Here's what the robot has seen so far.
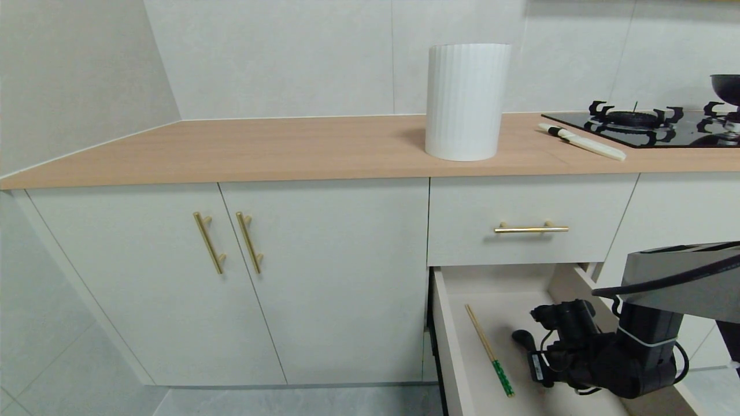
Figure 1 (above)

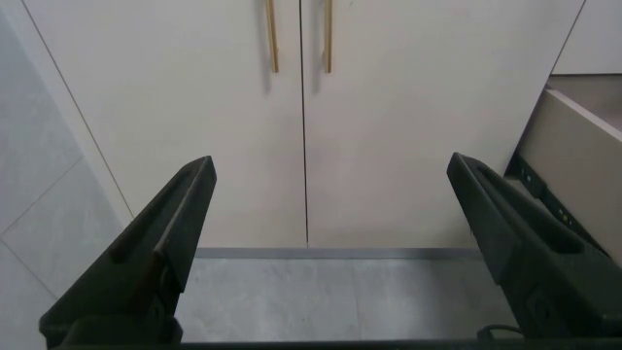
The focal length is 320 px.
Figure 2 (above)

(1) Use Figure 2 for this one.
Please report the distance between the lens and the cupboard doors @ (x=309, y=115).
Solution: 0.55 m
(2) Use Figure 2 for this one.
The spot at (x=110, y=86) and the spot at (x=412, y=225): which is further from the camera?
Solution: The spot at (x=412, y=225)
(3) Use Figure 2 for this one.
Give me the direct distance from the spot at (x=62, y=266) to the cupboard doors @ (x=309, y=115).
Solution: 0.53 m
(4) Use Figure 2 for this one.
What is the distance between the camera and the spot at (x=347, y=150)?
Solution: 0.60 m
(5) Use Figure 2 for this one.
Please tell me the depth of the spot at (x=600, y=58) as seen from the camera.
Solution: 0.49 m
